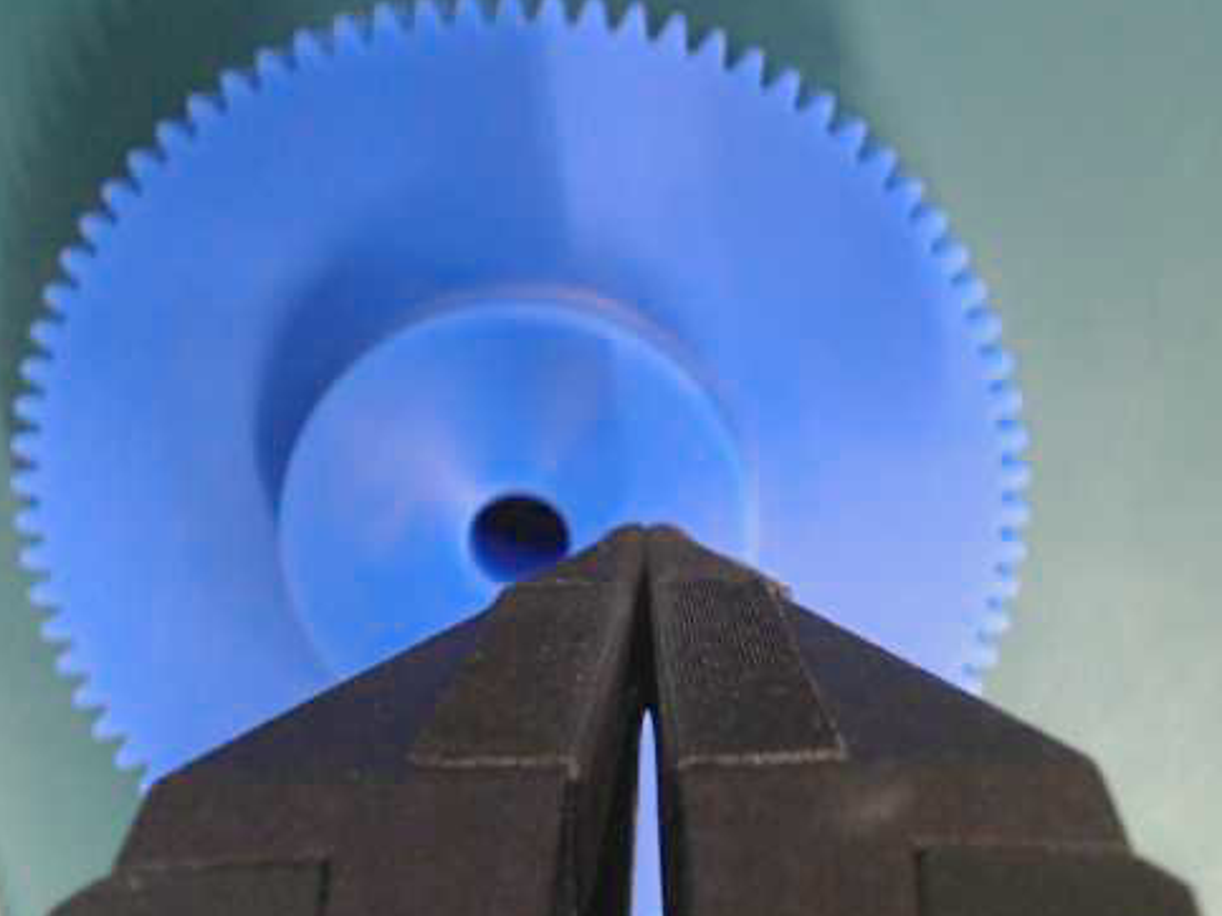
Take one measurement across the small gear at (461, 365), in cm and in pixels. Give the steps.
Real size ≈ 11.6 cm
Edges: (21, 419), (986, 303)
Size in pixels = √((986 − 21)² + (419 − 303)²) = 972 px
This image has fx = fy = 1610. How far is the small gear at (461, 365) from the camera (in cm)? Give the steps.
Distance from the camera = focal length × real size ÷ size in pixels = 1610 × 11.6 ÷ 972 = 19.2 cm
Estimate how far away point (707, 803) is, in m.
0.098
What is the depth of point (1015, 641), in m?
0.224
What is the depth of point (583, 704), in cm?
11.3
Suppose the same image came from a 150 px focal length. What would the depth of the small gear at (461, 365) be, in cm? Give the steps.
Distance from the camera = focal length × real size ÷ size in pixels = 150 × 11.6 ÷ 972 = 1.8 cm
